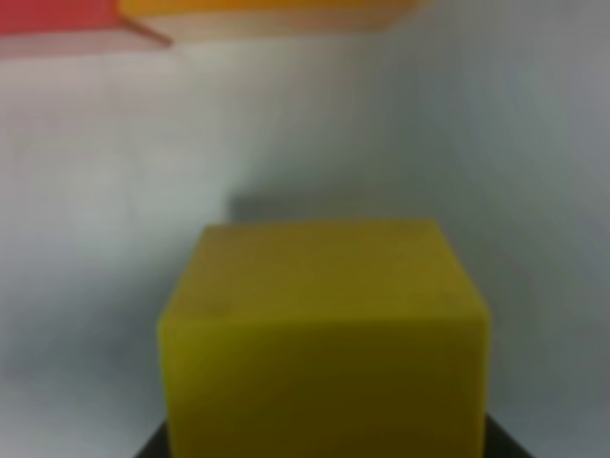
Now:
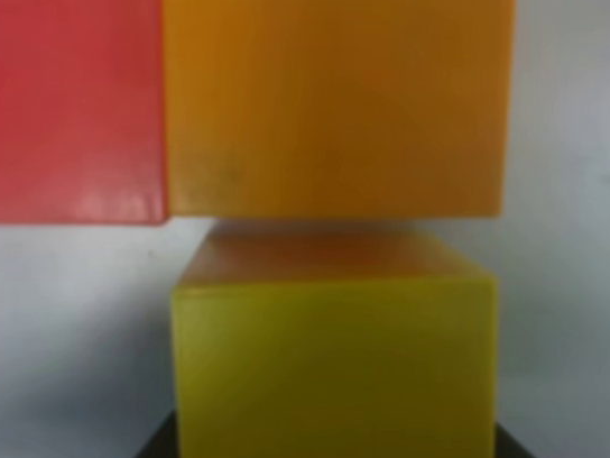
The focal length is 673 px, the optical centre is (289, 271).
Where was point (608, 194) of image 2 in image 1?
[561, 35]
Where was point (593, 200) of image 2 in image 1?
[547, 42]
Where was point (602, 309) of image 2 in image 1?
[562, 147]
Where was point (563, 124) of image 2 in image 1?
out of view
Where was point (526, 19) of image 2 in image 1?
out of view
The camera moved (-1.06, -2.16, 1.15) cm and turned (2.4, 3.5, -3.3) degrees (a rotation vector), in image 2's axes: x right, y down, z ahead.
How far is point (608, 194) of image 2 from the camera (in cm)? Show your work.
In image 1: (561, 35)
Lens distortion: small
With the camera's turn undone = (561, 35) rotated by (-2.4, -3.5, 3.3) degrees = (523, 85)
Parallax in y = 85 - 194 = -109 px
Pixels from centre = 85 - 271 = -186 px
Depth = (focal length · move down - pixels from centre · move ahead) / parallax = (673 · (-2.16) - (-186) · 1.15) / (-109) = (-1453.68 - (-213.9)) / (-109) = -1239.78 / (-109) = 11.4 cm
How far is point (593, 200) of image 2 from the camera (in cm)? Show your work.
In image 1: (547, 42)
Lens distortion: small
With the camera's turn undone = (547, 42) rotated by (-2.4, -3.5, 3.3) degrees = (509, 91)
Parallax in y = 91 - 200 = -109 px
Pixels from centre = 91 - 271 = -180 px
Depth = (focal length · move down - pixels from centre · move ahead) / parallax = (673 · (-2.16) - (-180) · 1.15) / (-109) = (-1453.68 - (-207)) / (-109) = -1246.68 / (-109) = 11.4 cm
